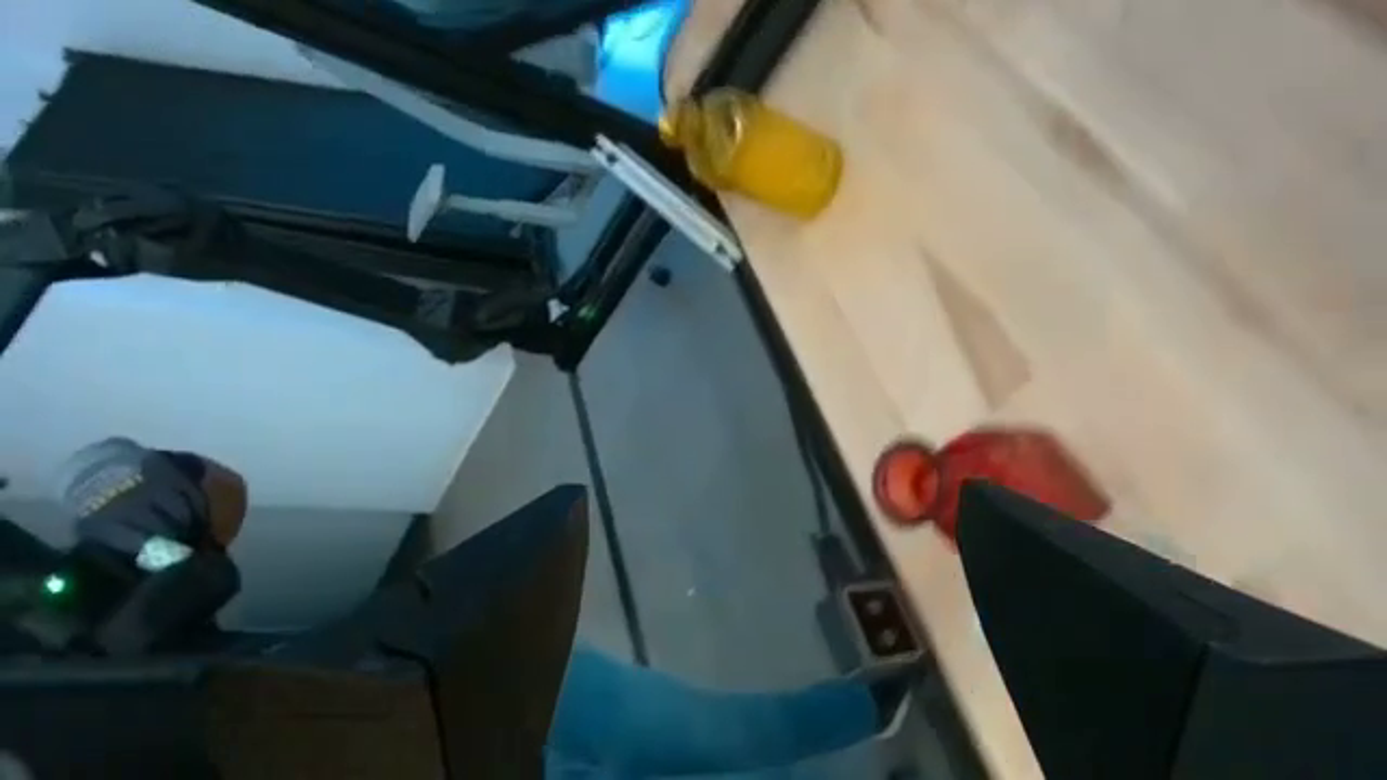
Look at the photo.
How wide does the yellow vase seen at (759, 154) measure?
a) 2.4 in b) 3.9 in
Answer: a) 2.4 in
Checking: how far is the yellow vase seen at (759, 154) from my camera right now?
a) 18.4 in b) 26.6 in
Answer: a) 18.4 in
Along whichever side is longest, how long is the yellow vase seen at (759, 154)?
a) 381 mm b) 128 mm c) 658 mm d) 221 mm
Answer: b) 128 mm
